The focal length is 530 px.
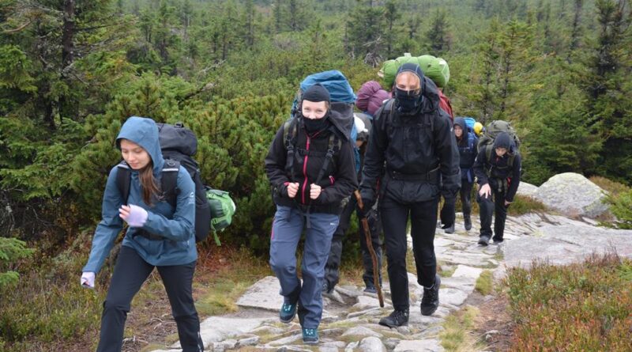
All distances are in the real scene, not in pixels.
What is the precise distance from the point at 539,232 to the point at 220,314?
7.81m

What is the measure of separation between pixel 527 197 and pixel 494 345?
515 inches

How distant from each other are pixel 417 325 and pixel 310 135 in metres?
2.20

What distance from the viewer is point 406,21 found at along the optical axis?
56469 millimetres

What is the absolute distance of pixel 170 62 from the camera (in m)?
29.9

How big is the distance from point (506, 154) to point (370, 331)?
483 cm

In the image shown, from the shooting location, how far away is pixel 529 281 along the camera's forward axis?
219 inches

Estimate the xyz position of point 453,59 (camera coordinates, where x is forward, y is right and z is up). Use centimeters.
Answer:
(4038, 1052, 886)

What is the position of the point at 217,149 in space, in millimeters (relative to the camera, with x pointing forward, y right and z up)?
(6551, -1218, 333)

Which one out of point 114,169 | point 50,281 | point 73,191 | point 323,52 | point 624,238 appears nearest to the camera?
point 114,169

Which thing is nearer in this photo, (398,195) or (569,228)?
(398,195)

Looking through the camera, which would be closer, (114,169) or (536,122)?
(114,169)

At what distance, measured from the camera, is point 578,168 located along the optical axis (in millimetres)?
24688

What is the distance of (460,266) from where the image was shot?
26.3 ft

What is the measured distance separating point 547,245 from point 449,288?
120 inches

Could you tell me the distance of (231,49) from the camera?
4722 cm

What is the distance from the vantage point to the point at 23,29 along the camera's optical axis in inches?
316

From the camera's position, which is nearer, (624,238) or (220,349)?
(220,349)

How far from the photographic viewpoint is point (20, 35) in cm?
809

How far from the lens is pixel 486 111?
24.2 metres

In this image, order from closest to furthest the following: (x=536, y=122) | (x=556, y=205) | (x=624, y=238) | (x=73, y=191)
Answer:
(x=73, y=191)
(x=624, y=238)
(x=556, y=205)
(x=536, y=122)

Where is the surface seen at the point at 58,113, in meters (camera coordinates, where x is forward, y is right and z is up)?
(8.62, -4.19, 1.02)

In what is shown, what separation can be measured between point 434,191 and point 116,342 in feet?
8.89
